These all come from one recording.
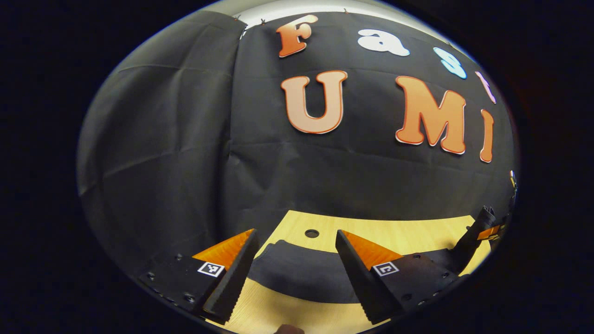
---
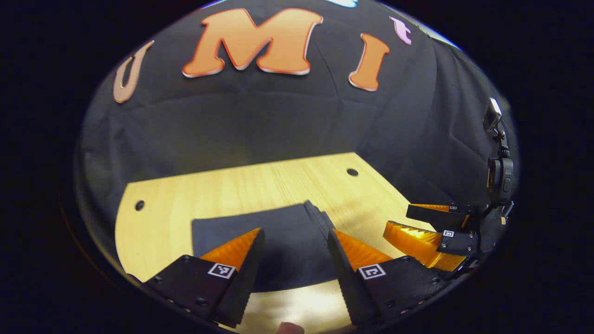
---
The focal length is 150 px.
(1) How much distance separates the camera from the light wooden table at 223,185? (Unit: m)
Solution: 0.461 metres
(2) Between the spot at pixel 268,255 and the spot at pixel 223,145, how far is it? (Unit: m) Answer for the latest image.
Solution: 0.410 metres
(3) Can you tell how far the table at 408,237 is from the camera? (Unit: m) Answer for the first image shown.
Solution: 0.421 metres
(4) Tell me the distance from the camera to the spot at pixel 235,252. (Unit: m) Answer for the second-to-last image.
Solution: 0.095 metres
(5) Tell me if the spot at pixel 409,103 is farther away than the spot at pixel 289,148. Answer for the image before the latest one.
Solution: no
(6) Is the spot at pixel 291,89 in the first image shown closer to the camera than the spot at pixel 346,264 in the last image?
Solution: no
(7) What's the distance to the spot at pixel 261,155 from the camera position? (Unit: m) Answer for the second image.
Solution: 0.530 metres
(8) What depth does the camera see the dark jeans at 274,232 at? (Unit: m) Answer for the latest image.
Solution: 0.334 metres
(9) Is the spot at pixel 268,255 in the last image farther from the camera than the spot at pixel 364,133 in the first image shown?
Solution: no
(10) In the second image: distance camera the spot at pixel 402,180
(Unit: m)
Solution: 0.831 metres
